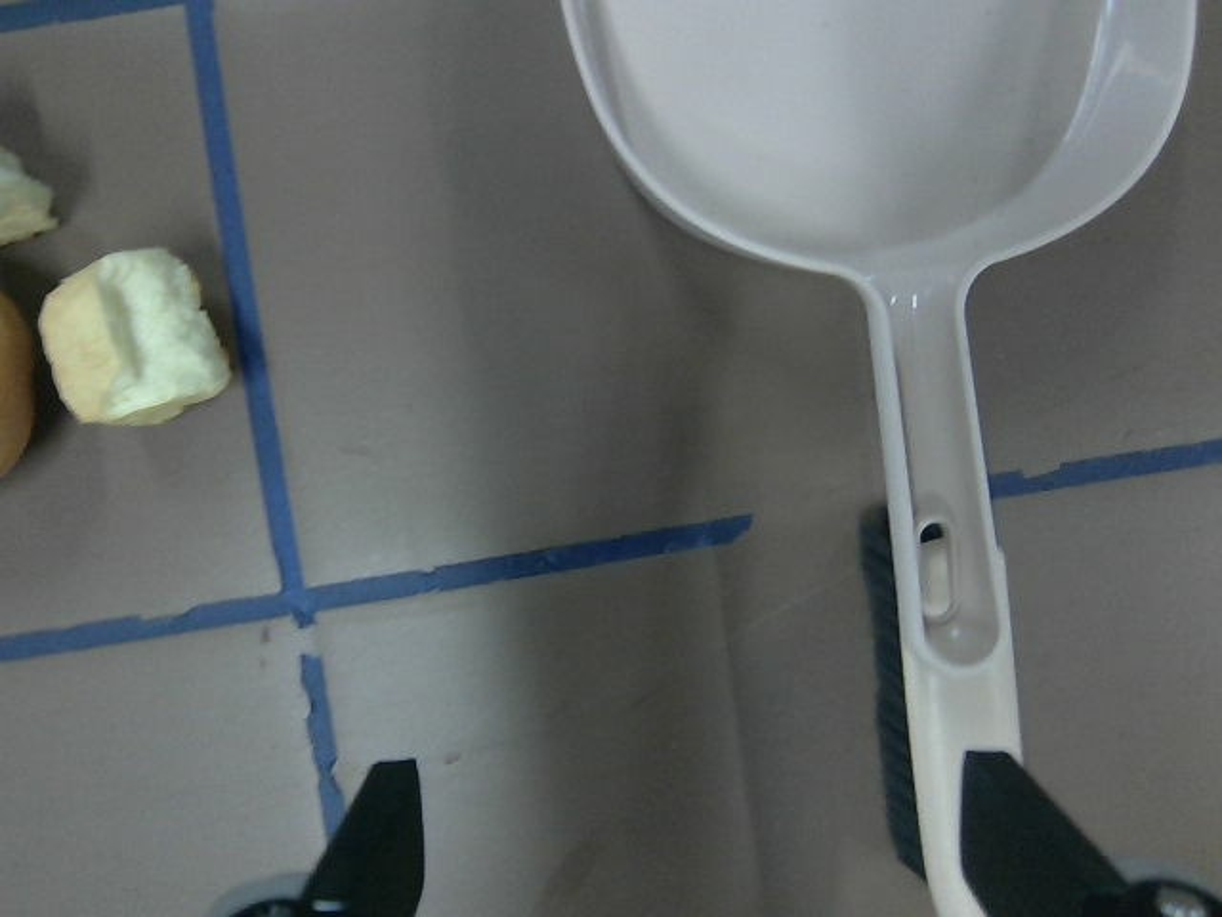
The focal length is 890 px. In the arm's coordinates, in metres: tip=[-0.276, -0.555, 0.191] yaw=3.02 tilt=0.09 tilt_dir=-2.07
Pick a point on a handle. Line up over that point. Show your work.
Handle: pixel (961, 696)
Spot straight below the gripper: (634, 592)
Error right in the image ≈ 0.109 m
Error up in the image ≈ -0.029 m
Image right, in the arm's axes = (cos(yaw), sin(yaw)) = (cos(3.02), sin(3.02)) = (-0.993, 0.121)
Image up, in the arm's axes = (-sin(yaw), cos(yaw)) = (-0.121, -0.993)
Move = error right × image right + error up × image up = 0.109 × (-0.993, 0.121) + (-0.029) × (-0.121, -0.993) = (-0.105, 0.042) m
Goal = tip + move = (-0.276, -0.555) + (-0.105, 0.042) = (-0.381, -0.513) m
Distance to move = √((-0.105)² + 0.042²) = 0.113 m
Lined up before moving (within 0.02 m)? 0.113 ≥ 0.02, so no
